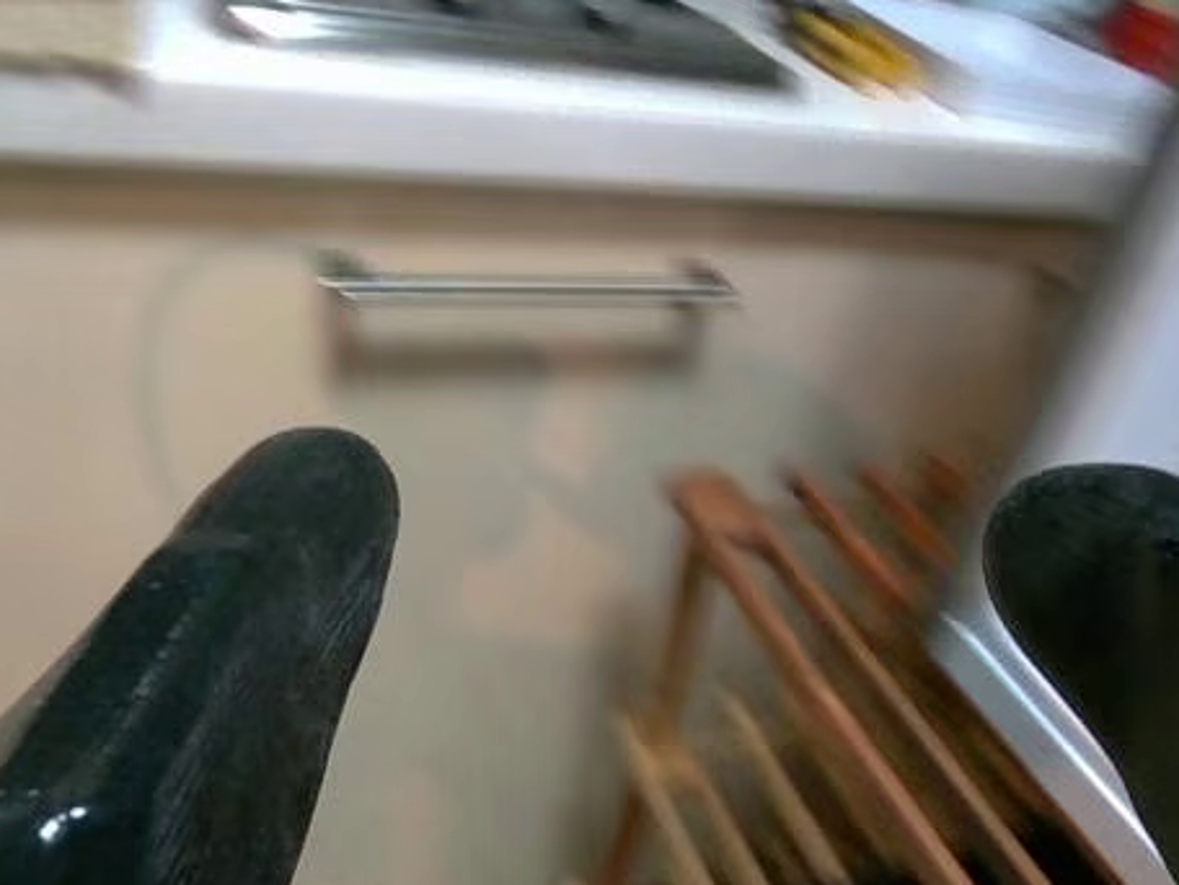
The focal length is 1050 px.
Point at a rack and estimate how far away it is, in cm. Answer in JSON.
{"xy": [854, 767], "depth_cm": 40.1}
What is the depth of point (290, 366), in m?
0.47
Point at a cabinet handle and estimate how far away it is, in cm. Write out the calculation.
Location: (694, 285)
Endpoints: (319, 281), (730, 285)
Apparent span = sqrt((730 - 319)**2 + (285 - 281)**2) = 411 px
Real span ~ 19.4 cm
Distance from the camera = focal length * real span / apparent span = 1050 * 19.4 / 411 = 49.6 cm
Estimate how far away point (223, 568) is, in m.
0.07
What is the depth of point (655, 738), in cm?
59.8
